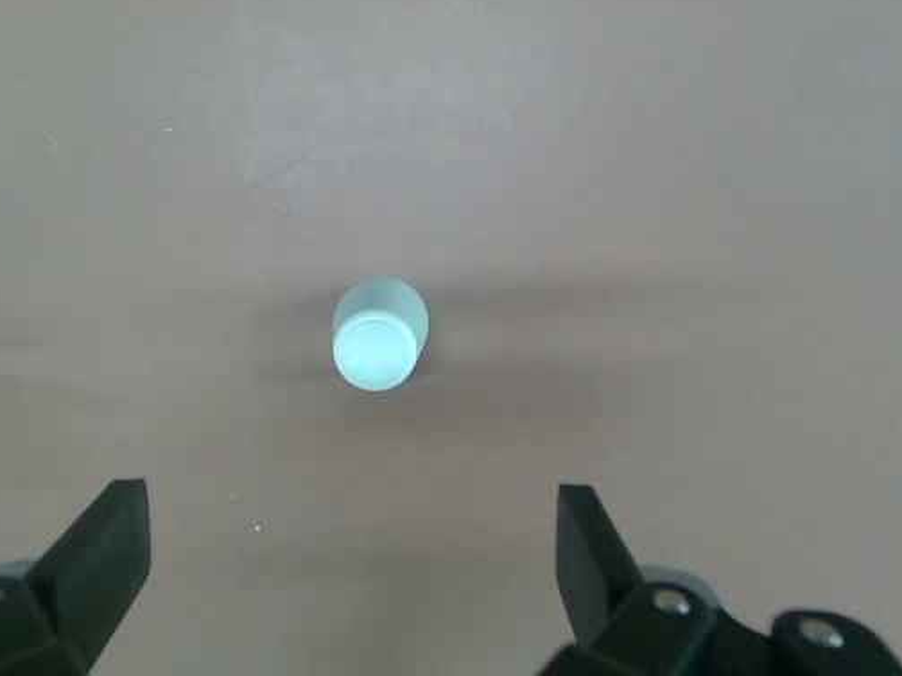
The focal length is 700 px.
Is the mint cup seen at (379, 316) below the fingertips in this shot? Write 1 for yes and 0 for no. 0
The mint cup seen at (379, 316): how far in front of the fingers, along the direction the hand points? 29.3 centimetres
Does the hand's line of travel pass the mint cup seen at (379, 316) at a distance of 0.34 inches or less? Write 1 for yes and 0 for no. 0
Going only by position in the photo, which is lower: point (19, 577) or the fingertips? point (19, 577)
